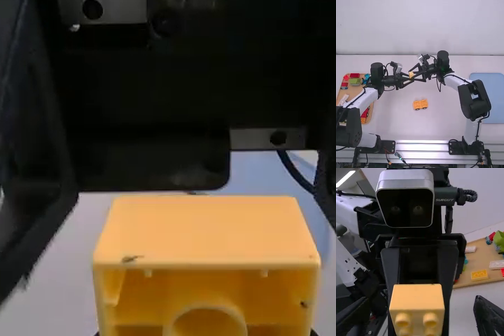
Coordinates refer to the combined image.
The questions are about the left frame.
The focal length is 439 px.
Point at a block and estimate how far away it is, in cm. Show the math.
Pixel: (206, 246)
Endpoints: (98, 321), (311, 321)
Size in the image = 311 - 98 = 213 px
Real size ≈ 3.1 cm
Distance = focal length · real size / size in the image = 439 · 3.1 / 213 = 6.4 cm
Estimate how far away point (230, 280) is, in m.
0.063
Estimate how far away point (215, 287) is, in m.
0.064
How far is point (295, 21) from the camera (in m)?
0.115
